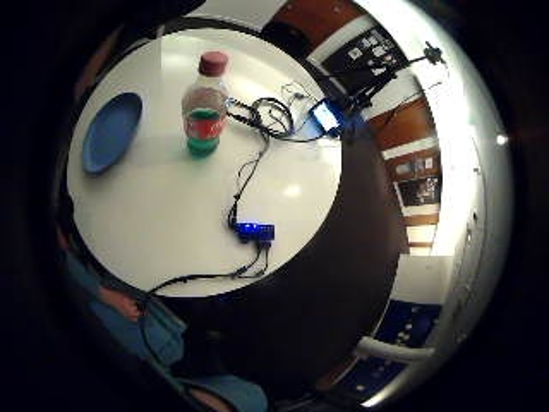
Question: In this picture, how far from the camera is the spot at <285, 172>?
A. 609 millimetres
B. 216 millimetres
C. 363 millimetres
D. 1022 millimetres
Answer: C.

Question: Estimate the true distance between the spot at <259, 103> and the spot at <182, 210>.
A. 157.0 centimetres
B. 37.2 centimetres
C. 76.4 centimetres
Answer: B.

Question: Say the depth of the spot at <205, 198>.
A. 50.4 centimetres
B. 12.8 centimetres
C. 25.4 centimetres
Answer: C.

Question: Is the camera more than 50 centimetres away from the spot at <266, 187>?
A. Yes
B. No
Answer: B.

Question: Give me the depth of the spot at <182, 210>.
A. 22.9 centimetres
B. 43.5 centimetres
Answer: A.

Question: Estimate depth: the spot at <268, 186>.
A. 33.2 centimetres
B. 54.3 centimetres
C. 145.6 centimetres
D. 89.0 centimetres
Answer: A.

